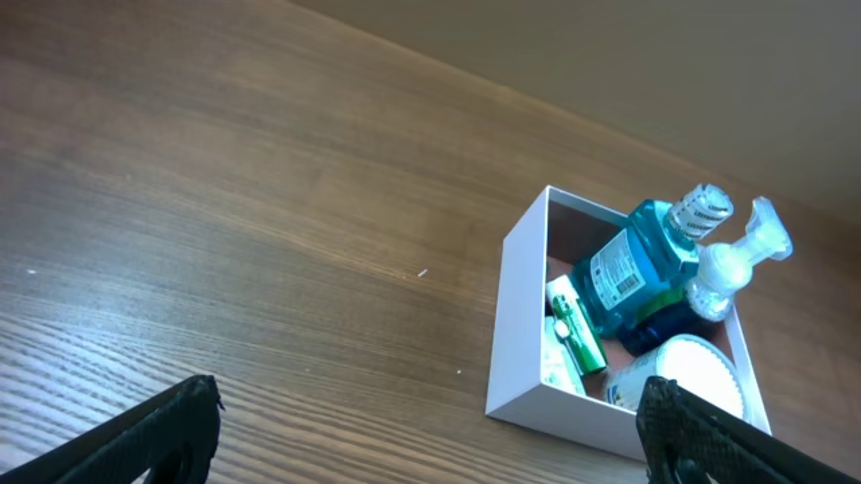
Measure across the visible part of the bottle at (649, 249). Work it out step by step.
Real span ≈ 6.9 cm
Edge pixels: (626, 224), (681, 283)
Span in the image = √((681 - 626)² + (283 - 224)²) = 81 px
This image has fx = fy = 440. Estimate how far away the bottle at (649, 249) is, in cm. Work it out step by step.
Depth = focal length · real span / span in the image = 440 · 6.9 / 81 = 37.5 cm
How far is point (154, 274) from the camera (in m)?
0.340
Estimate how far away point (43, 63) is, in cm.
42.0
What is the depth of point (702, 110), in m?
0.626
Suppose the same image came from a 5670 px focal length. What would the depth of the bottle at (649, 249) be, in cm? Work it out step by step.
Depth = focal length · real span / span in the image = 5670 · 6.9 / 81 = 483.0 cm
